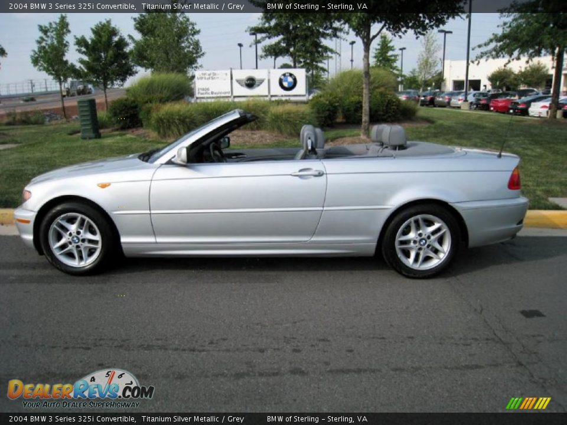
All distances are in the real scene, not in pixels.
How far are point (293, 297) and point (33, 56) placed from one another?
76.8 feet

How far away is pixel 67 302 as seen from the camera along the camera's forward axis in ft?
13.5

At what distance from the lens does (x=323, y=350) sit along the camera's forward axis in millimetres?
3344

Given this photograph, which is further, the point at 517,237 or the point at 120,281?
the point at 517,237

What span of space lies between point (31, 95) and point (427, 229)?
7864 cm

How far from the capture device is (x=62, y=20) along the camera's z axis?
22438 mm

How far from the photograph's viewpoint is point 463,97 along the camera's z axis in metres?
38.5

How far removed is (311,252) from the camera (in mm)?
4578

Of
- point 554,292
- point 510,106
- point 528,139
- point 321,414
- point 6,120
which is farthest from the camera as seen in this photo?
point 510,106

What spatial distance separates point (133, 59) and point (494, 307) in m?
25.3

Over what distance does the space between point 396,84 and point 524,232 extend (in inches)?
512

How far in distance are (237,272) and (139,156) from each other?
63.2 inches

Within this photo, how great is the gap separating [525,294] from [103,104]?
1574 inches

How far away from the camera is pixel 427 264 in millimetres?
4594

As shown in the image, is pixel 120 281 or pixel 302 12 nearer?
pixel 120 281

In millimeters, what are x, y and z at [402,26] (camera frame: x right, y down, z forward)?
(2735, -4269, 11477)

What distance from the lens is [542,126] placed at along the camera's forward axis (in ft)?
56.7

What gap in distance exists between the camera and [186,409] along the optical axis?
2.72 metres

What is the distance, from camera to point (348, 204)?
4469 millimetres

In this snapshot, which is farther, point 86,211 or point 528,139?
point 528,139

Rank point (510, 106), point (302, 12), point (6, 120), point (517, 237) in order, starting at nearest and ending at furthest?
point (517, 237) < point (302, 12) < point (6, 120) < point (510, 106)

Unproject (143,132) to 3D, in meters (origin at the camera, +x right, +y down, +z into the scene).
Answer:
(-4.15, -2.37, 14.77)

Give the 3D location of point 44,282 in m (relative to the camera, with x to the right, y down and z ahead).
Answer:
(-2.18, 0.64, 4.55)
